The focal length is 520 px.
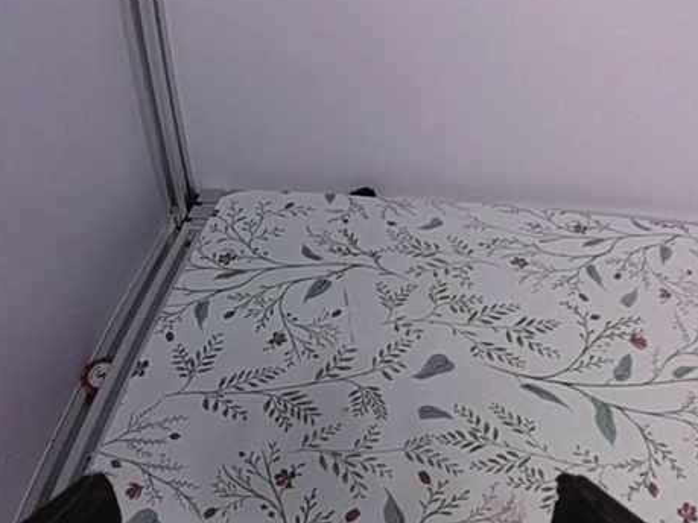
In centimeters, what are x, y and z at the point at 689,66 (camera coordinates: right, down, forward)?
(33.3, -18.7, 40.6)

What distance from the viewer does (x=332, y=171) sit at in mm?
534

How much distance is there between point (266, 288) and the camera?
0.425m

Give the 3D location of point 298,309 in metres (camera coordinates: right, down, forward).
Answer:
(-0.039, 0.038, 0.406)

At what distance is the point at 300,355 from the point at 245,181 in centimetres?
25.1

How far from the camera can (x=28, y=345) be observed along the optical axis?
328mm

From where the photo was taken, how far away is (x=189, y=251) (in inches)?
18.32

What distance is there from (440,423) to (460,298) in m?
0.119

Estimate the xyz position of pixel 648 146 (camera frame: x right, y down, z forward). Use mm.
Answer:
(312, -117, 469)

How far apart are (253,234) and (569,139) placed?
0.326 metres

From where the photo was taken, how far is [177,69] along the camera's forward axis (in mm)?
472

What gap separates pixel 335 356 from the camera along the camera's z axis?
373 mm

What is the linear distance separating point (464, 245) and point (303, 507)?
0.905 ft

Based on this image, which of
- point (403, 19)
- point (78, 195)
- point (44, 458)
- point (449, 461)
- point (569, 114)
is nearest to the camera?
point (449, 461)

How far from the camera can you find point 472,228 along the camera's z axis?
1.584 feet

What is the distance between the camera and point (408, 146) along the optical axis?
508 mm

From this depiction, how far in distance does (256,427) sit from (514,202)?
35.9cm

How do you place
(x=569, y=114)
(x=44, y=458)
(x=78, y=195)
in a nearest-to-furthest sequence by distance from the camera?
(x=44, y=458)
(x=78, y=195)
(x=569, y=114)

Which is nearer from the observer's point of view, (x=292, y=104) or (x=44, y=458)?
(x=44, y=458)

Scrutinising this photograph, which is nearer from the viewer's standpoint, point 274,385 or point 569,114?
point 274,385

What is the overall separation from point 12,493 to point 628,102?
62.9 centimetres

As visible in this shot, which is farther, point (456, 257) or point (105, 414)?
point (456, 257)

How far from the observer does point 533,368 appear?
360 millimetres
